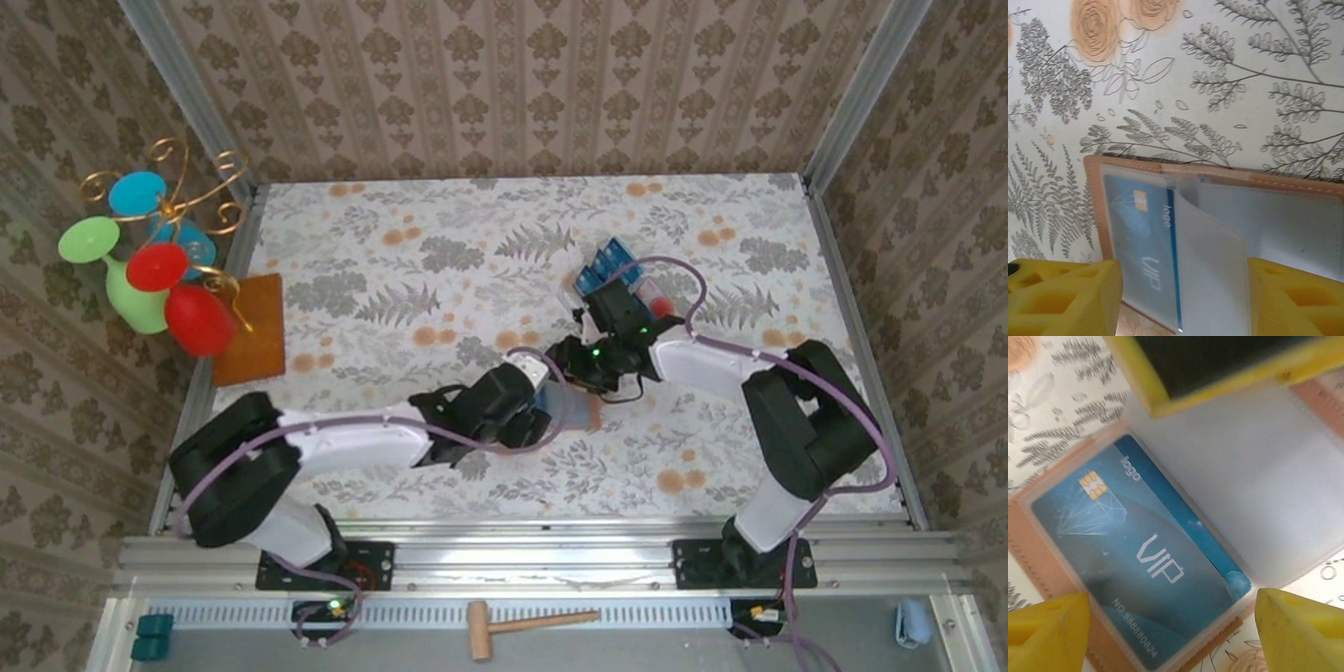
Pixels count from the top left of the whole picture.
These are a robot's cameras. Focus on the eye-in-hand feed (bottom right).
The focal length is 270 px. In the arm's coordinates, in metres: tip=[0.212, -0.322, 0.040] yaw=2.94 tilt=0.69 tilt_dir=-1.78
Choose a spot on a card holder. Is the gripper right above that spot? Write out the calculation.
Card holder: pixel (1008, 533)
Where the gripper would land: (1172, 599)
Gap right in the image ~ -0.071 m
Gap up in the image ~ 0.027 m
Image right, in the arm's axes = (cos(yaw), sin(yaw)) = (cos(2.94), sin(2.94)) = (-0.980, 0.200)
Image up, in the arm's axes = (-sin(yaw), cos(yaw)) = (-0.200, -0.980)
Move = gap right * image right + gap up * image up = -0.071 * (-0.980, 0.200) + 0.027 * (-0.200, -0.980) = (0.064, -0.041) m
New position = tip + move = (0.212, -0.322) + (0.064, -0.041) = (0.276, -0.363) m
Length of the move = sqrt(0.064**2 + (-0.041)**2) = 0.076 m
Lined up (within 0.02 m)? 0.076 >= 0.02, so no
